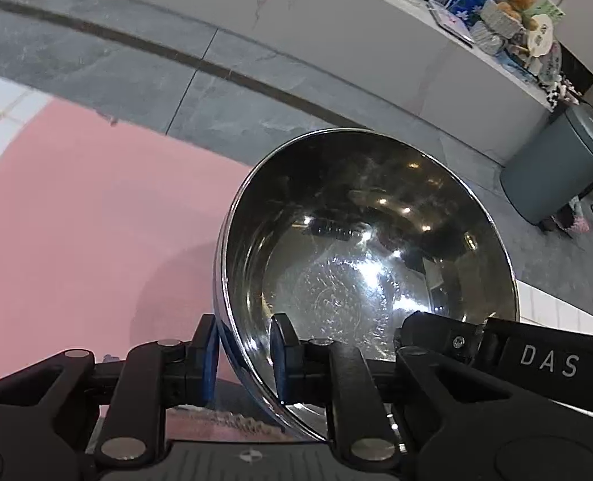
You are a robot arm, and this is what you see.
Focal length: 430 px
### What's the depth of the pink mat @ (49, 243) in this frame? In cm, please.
20.9 centimeters

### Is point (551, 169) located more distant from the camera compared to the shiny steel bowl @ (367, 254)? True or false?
True

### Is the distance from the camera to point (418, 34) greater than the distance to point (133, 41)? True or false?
True

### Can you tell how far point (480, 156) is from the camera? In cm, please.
142.6 centimeters

